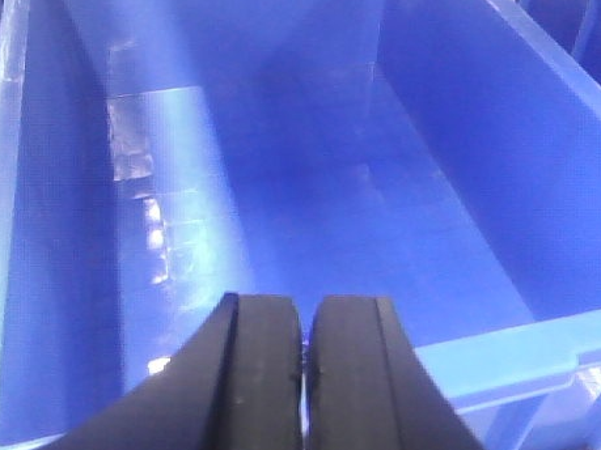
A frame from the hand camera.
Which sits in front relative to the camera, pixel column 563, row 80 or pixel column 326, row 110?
Pixel column 563, row 80, it seems.
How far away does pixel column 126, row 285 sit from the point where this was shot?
It's 0.480 m away.
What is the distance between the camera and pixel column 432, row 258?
Approximately 0.503 m.
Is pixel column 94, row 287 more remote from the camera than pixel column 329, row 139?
no
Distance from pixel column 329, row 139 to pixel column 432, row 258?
About 0.165 m, straight-line.
